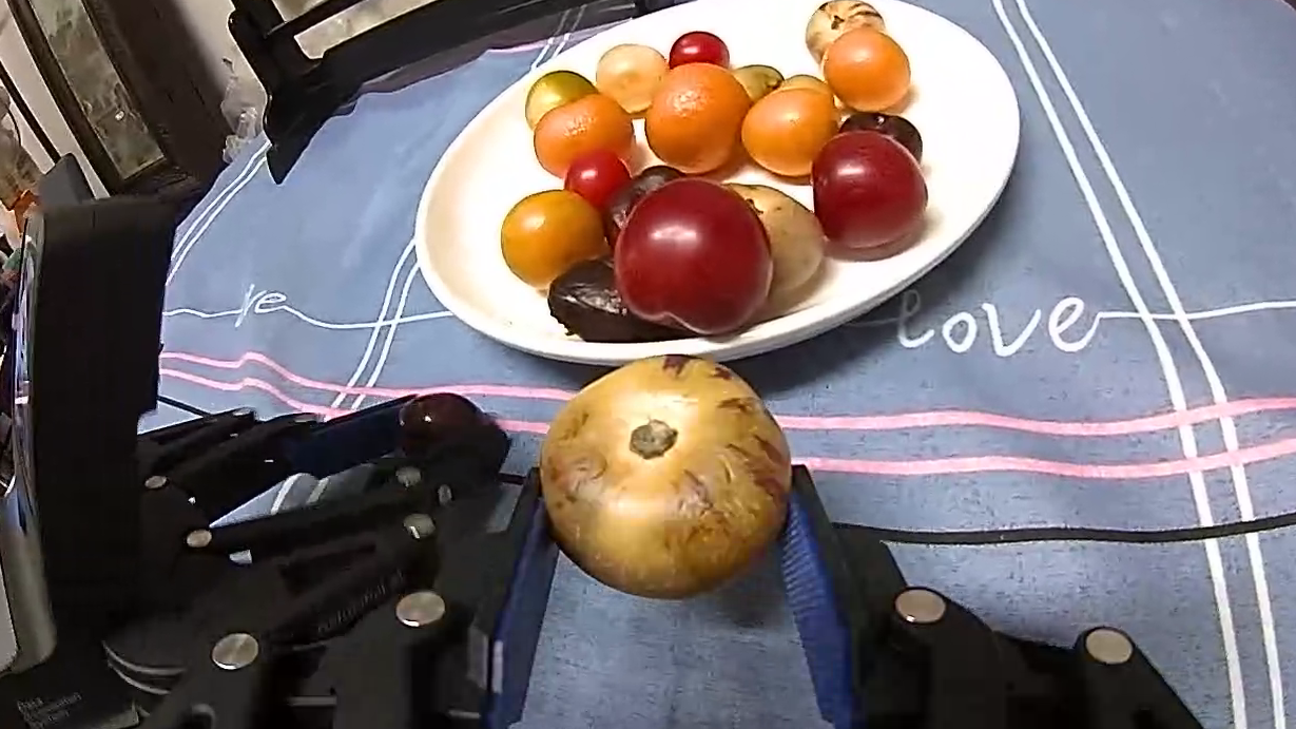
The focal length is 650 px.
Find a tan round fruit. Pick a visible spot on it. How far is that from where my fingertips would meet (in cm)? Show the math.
Where the fingertips would meet: pixel (678, 499), depth: about 12.9 cm
Tan round fruit: pixel (666, 467), depth: about 10.8 cm
Ahead = object depth - fingertip depth = 10.8 - 12.9 = -2.1 cm
Right of the fingertips: about -0.2 cm
Down from the fingertips: about -1.2 cm
Straight-line distance = sqrt(ahead^2 + right^2 + down^2) = sqrt((-2.1)^2 + (-0.2)^2 + (-1.2)^2) = 2.4 cm
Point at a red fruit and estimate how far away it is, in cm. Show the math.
Location: (695, 263)
Opposite edges: (618, 234), (772, 275)
Size in the image = sqrt((772 - 618)^2 + (275 - 234)^2) = 159 px
Real size: about 4.1 cm
Depth = focal length * real size / size in the image = 650 * 4.1 / 159 = 16.8 cm
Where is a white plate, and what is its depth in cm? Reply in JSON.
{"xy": [965, 110], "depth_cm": 23.6}
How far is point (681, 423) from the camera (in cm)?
11.2
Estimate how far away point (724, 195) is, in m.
0.16
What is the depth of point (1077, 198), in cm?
20.3
